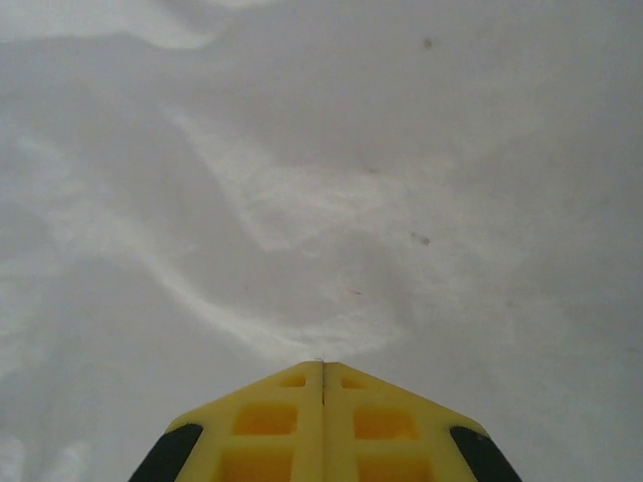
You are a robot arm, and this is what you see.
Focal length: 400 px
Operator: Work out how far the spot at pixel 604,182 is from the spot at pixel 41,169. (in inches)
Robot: 10.6 in
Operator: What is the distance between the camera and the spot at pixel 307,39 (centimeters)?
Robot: 15.1 cm
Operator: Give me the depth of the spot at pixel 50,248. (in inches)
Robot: 9.3 in
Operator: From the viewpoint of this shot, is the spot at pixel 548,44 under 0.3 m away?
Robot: yes
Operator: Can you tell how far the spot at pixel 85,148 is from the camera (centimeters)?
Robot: 20.6 cm
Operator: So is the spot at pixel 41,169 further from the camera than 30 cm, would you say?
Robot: no
